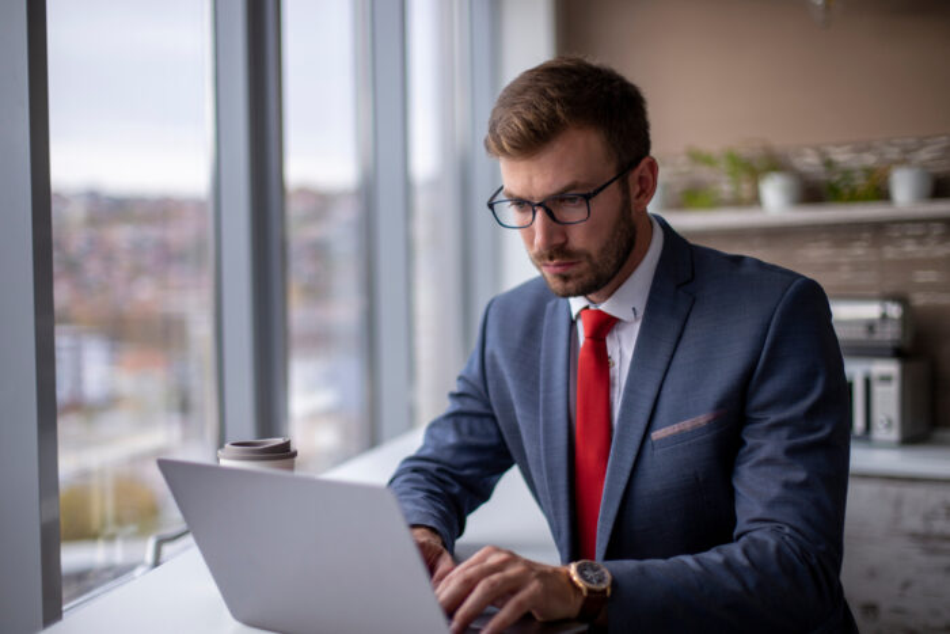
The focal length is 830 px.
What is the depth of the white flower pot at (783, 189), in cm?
324.0
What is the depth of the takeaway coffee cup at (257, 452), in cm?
123.7
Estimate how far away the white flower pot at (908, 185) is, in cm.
303.5
